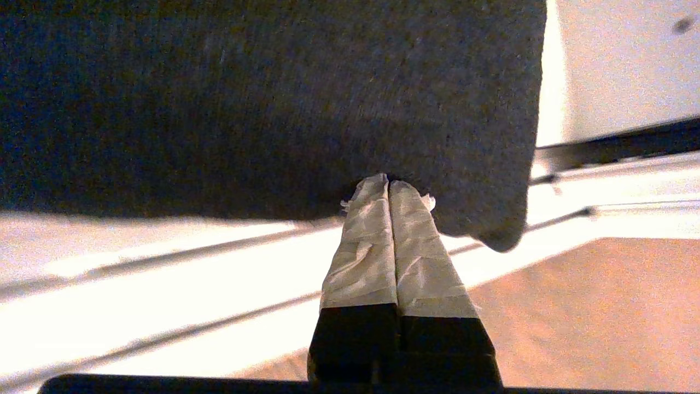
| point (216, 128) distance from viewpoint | 17.0 cm. |
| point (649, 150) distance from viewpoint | 33.4 cm. |
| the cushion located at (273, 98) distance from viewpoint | 17.4 cm. |
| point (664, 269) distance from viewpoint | 62.9 cm. |
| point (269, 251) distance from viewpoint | 23.5 cm. |
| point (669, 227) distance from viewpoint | 34.9 cm. |
